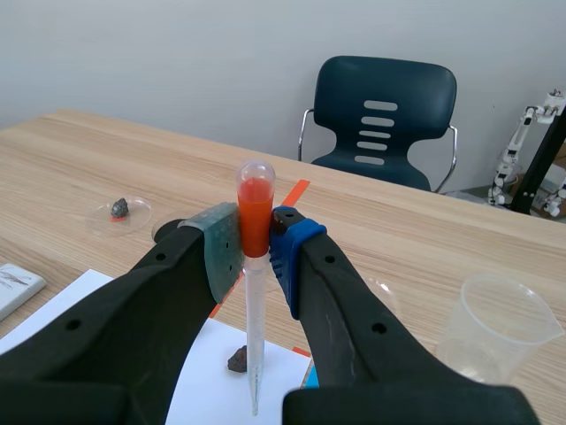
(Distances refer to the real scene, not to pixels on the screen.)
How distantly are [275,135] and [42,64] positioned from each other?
76.1cm

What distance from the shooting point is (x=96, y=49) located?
3.337ft

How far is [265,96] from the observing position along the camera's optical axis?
1.219 m

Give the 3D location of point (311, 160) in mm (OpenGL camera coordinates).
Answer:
(94, 204, -1403)

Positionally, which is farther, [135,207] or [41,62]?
[41,62]

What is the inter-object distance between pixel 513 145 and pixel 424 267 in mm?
1458

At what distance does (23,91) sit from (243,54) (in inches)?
27.03

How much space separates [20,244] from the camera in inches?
18.42

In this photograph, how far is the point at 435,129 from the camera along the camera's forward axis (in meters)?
1.136

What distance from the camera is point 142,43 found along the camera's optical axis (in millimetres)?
1041

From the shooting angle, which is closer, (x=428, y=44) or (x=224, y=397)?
(x=224, y=397)

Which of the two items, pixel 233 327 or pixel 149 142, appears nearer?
pixel 233 327

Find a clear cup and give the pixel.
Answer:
(495, 328)

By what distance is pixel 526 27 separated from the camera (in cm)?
126.1

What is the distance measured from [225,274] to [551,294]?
49.5 centimetres

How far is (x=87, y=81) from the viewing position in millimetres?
1068

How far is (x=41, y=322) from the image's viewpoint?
14.50 inches

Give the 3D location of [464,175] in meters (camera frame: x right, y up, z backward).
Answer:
(0.890, 0.179, -1.737)
